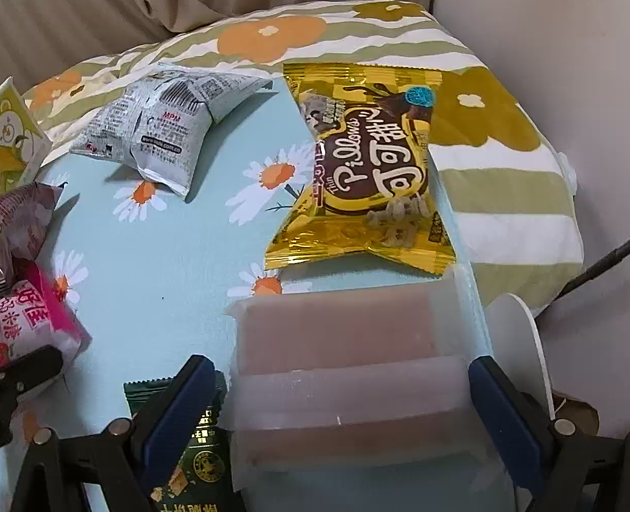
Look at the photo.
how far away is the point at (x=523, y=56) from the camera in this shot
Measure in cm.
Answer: 53.6 cm
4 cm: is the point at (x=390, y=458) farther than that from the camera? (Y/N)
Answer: Y
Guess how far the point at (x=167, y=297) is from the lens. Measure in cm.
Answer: 15.0 cm
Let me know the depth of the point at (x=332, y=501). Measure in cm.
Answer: 9.5 cm
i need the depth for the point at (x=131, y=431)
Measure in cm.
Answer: 6.2 cm
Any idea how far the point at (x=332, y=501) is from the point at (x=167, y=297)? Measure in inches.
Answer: 4.9 in
